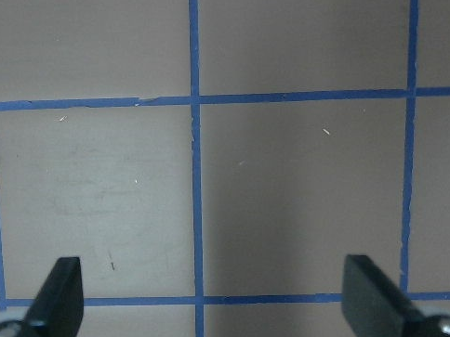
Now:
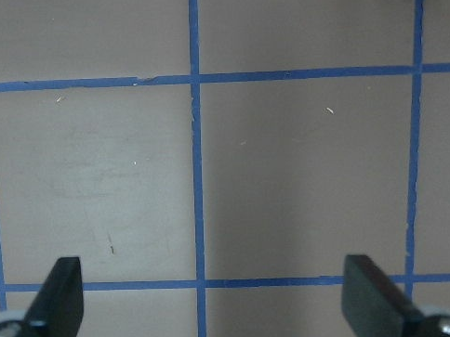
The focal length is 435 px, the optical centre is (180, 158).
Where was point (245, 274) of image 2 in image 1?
[243, 291]
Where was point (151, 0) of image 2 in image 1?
[153, 23]
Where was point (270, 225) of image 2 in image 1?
[267, 243]
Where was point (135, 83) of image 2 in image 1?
[136, 103]
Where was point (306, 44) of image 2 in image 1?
[303, 67]
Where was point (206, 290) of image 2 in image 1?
[205, 306]
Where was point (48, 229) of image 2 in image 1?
[50, 245]
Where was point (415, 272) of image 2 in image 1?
[409, 290]
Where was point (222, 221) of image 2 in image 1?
[221, 239]
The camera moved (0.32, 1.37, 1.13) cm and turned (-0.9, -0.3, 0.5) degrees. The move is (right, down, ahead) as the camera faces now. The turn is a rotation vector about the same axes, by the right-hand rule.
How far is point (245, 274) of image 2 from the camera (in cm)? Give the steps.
Same point in image 1: (243, 291)
Lens distortion: small
Without the rotation = (243, 291) rotated by (0.9, 0.3, -0.5) degrees = (246, 283)
Shift in y = 283 − 274 = 9 px, too small to triangulate
Estimated depth ≈ 50.9 cm
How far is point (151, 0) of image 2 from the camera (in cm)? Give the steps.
Same point in image 1: (153, 23)
Lens distortion: small
Without the rotation = (153, 23) rotated by (0.9, 0.3, -0.5) degrees = (154, 16)
Shift in y = 16 − 0 = 16 px
Pixels from centre = 16 − 158 = -142 px
Depth = (focal length × move down − pixels from centre × move ahead) ÷ shift = (435 × 1.37 − (-142) × 1.13) ÷ 16 = (595.95 − (-160.46)) ÷ 16 = 756.41 ÷ 16 = 47.3 cm
